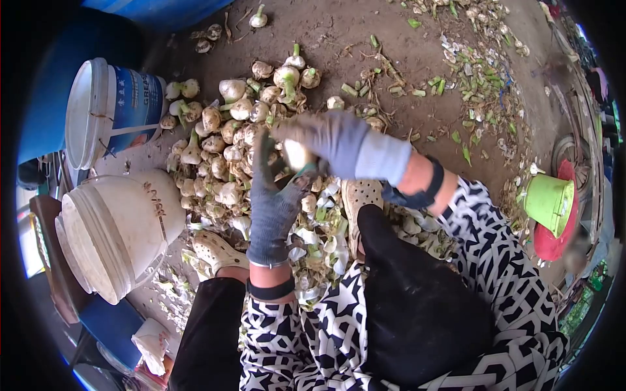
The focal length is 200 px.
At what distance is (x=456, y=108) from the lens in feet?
1.586

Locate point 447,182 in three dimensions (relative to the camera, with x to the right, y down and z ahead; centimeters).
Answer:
(17.5, -1.3, 24.2)

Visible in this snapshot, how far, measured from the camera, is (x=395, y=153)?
24.3 centimetres

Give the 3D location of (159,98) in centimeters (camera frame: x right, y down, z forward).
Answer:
(-46.3, -26.6, 38.4)

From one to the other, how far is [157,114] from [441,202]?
70.2cm

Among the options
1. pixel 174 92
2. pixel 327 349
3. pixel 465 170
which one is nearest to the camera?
pixel 327 349

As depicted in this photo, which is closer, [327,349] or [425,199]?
[327,349]

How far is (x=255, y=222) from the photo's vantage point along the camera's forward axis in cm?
25.4

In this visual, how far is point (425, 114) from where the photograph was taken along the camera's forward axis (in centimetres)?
49.2

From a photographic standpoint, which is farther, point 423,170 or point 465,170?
point 465,170

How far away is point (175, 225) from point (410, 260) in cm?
65.3

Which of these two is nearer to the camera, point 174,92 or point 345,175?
point 345,175

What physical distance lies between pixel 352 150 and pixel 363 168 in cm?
2.8

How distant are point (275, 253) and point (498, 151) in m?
0.799

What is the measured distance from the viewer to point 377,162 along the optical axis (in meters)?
0.247

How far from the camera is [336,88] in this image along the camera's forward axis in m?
0.468

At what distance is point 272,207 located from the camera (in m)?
0.245

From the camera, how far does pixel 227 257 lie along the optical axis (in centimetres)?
50.8

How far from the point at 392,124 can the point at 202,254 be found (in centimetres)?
67.0

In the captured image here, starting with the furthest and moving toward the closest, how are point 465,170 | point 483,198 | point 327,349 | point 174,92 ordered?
1. point 465,170
2. point 174,92
3. point 483,198
4. point 327,349

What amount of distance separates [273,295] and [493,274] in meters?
0.287

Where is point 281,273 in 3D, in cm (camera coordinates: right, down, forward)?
(-5.9, 11.6, 26.6)

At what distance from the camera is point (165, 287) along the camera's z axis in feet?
1.980
